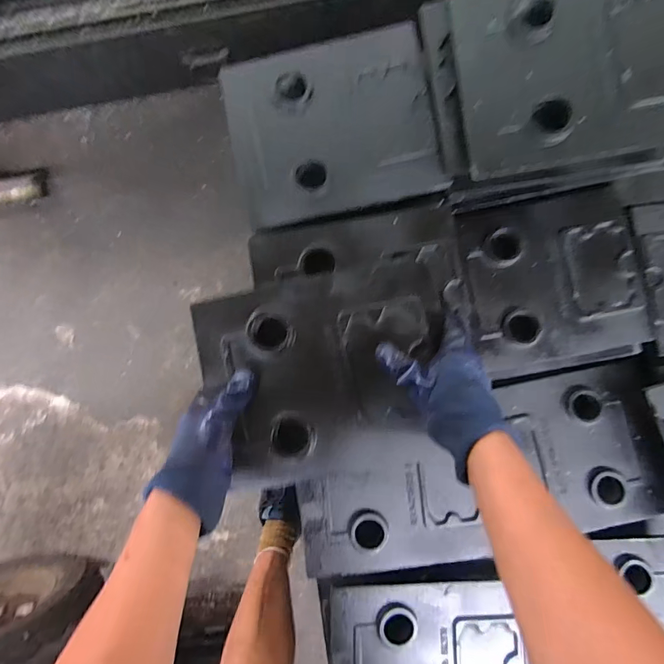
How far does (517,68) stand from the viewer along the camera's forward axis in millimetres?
424

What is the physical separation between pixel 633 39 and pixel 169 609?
678 mm

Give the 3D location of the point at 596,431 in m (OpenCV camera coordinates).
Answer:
(0.357, 0.134, 0.537)

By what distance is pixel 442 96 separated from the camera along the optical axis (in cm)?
46.3

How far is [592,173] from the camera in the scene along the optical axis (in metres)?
0.466

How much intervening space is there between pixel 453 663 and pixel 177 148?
108.3 cm

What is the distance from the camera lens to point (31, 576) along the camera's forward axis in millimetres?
800

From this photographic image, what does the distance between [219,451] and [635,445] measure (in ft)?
1.792

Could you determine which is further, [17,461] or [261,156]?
[17,461]

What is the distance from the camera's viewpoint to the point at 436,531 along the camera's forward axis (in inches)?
20.06

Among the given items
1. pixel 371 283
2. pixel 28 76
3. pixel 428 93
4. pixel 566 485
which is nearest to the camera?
pixel 371 283

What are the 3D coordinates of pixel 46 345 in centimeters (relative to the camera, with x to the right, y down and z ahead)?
(-65.2, 3.1, 90.8)

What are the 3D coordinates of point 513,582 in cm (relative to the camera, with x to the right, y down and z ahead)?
(12.2, 16.8, 26.6)

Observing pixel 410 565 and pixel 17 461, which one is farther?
pixel 17 461

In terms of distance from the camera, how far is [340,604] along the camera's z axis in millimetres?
503

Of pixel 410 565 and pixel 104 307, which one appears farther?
pixel 104 307

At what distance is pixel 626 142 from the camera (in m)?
0.403

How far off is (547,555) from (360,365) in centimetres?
22.3

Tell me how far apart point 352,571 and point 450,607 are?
0.134 meters

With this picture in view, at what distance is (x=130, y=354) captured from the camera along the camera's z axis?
90.0cm

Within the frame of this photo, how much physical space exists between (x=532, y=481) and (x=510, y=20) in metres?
0.462

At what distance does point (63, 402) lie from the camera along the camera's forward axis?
906mm

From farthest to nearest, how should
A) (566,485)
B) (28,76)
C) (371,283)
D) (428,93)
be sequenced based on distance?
(28,76) > (566,485) > (428,93) > (371,283)
